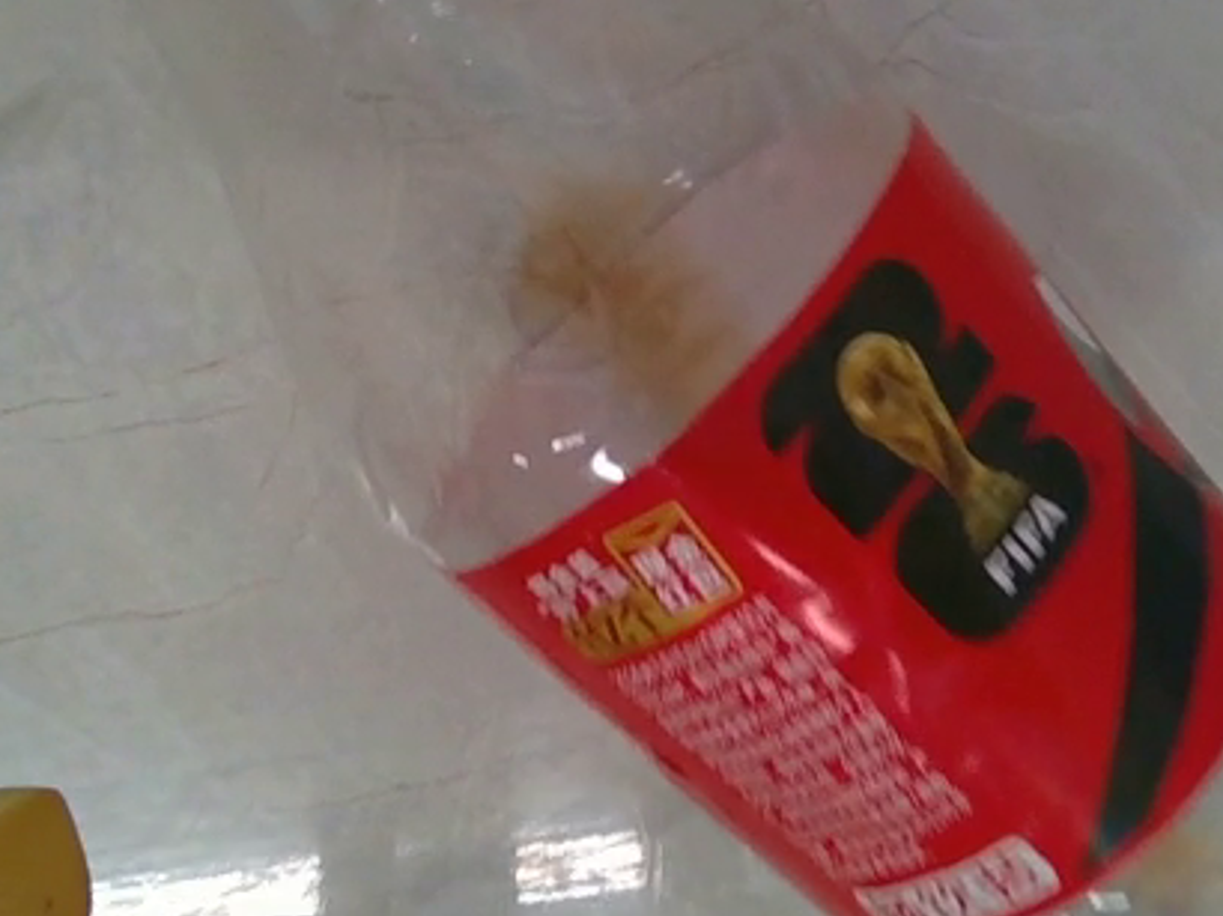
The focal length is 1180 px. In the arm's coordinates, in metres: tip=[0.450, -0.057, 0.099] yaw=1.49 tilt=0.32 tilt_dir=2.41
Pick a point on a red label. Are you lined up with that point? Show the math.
Red label: at (929, 613)
Spot straight below the gripper: (618, 727)
Error right in the image ≈ 0.026 m
Error up in the image ≈ 0.013 m
Image right, in the arm's axes = (cos(yaw), sin(yaw)) = (cos(1.49), sin(1.49)) = (0.081, 0.997)
Image up, in the arm's axes = (-sin(yaw), cos(yaw)) = (-0.997, 0.081)
Move = error right * image right + error up * image up = 0.026 * (0.081, 0.997) + 0.013 * (-0.997, 0.081) = (-0.011, 0.027) m
Goal = tip + move = (0.450, -0.057) + (-0.011, 0.027) = (0.439, -0.030) m
Distance to move = sqrt((-0.011)^2 + 0.027^2) = 0.029 m
Lined up (within 0.02 m)? 0.029 >= 0.02, so no
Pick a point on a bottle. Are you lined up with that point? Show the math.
Bottle: at (654, 320)
Spot straight below the gripper: (618, 727)
Error right in the image ≈ 0.003 m
Error up in the image ≈ 0.039 m
Image right, in the arm's axes = (cos(yaw), sin(yaw)) = (cos(1.49), sin(1.49)) = (0.081, 0.997)
Image up, in the arm's axes = (-sin(yaw), cos(yaw)) = (-0.997, 0.081)
Move = error right * image right + error up * image up = 0.003 * (0.081, 0.997) + 0.039 * (-0.997, 0.081) = (-0.039, 0.006) m
Goal = tip + move = (0.450, -0.057) + (-0.039, 0.006) = (0.411, -0.051) m
Distance to move = sqrt((-0.039)^2 + 0.006^2) = 0.039 m
Lined up (within 0.02 m)? 0.039 >= 0.02, so no
